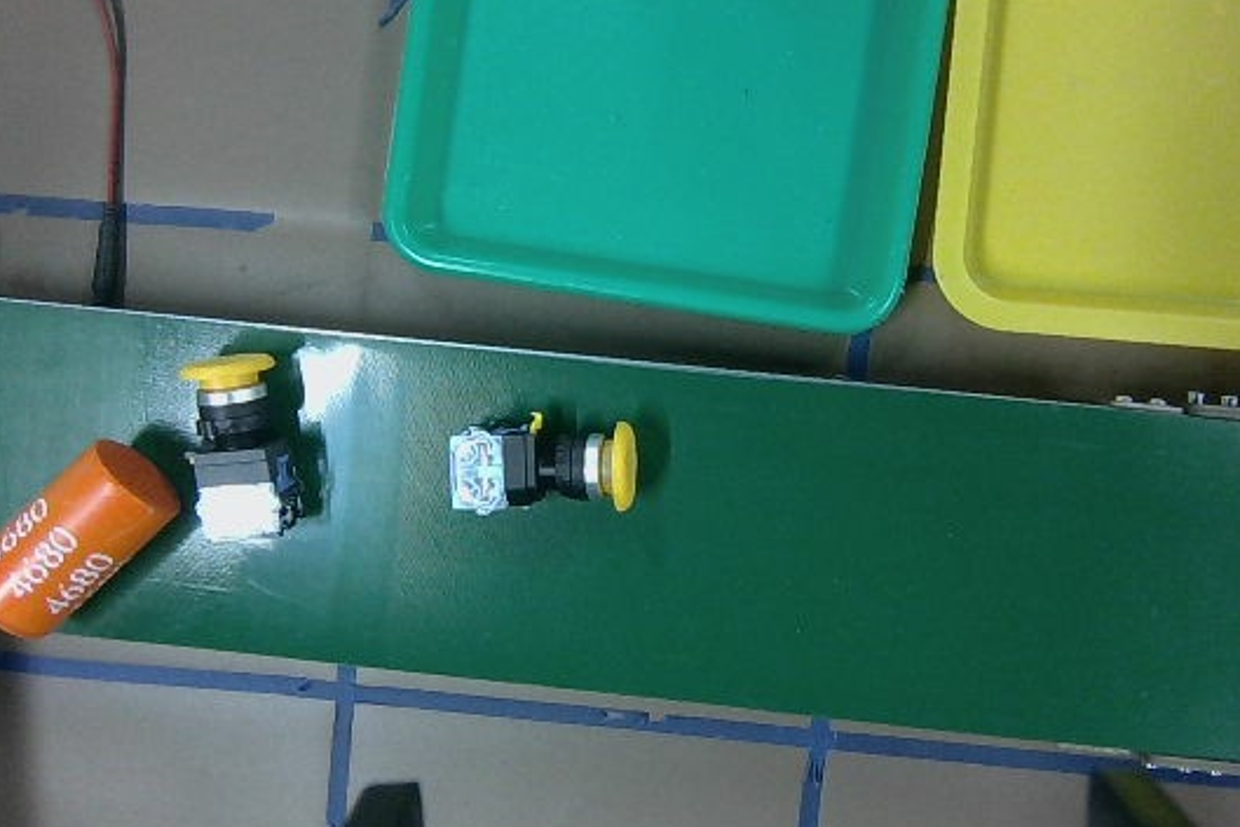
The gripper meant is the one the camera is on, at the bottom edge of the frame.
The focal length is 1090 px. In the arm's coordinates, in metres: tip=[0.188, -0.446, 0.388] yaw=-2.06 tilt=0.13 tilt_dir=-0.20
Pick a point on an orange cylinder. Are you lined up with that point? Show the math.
Orange cylinder: at (92, 518)
Where the gripper would land: (726, 546)
Error right in the picture ≈ -0.270 m
Error up in the picture ≈ 0.022 m
Picture right, in the arm's axes = (cos(yaw), sin(yaw)) = (cos(-2.06), sin(-2.06)) = (-0.470, -0.883)
Picture up, in the arm's axes = (-sin(yaw), cos(yaw)) = (0.883, -0.470)
Move = error right * picture right + error up * picture up = -0.270 * (-0.470, -0.883) + 0.022 * (0.883, -0.470) = (0.146, 0.228) m
New position = tip + move = (0.188, -0.446) + (0.146, 0.228) = (0.334, -0.218) m
Length of the move = sqrt(0.146^2 + 0.228^2) = 0.271 m
Lined up (within 0.02 m)? 0.271 >= 0.02, so no
